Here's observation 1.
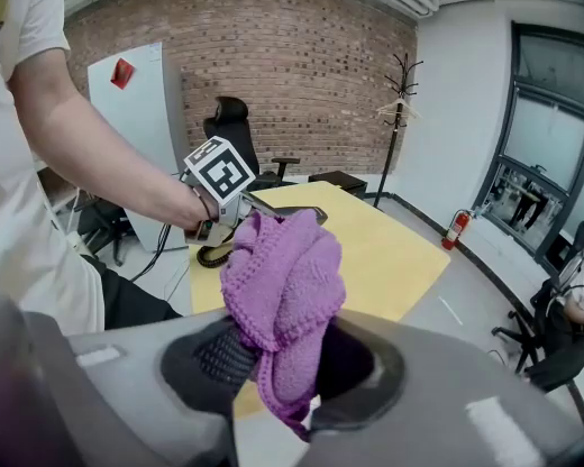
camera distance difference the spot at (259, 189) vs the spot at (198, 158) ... 0.723 m.
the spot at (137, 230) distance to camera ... 1.097 m.
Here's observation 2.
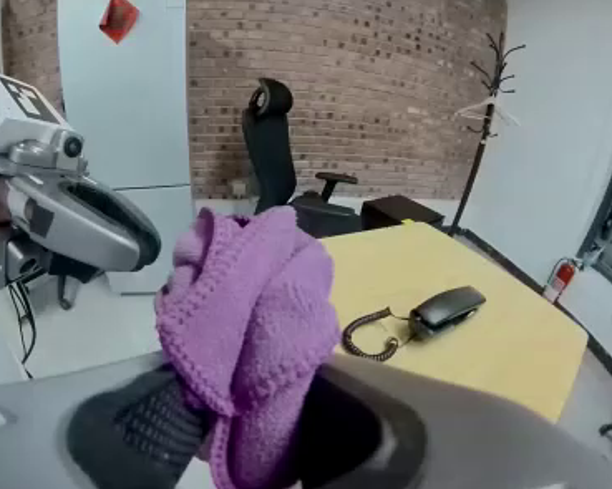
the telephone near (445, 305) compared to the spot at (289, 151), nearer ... The telephone near (445, 305).
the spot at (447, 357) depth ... 0.397 m.
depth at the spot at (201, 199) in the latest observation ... 1.685 m.
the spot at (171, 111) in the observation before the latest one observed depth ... 0.804 m.
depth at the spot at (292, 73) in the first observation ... 1.205 m.
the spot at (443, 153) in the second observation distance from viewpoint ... 2.105 m.
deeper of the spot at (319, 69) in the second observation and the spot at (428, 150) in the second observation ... The spot at (428, 150) in the second observation.
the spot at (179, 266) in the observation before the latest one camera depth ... 1.219 m.
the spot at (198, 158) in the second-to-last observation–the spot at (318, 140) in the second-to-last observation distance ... 1.818 m.
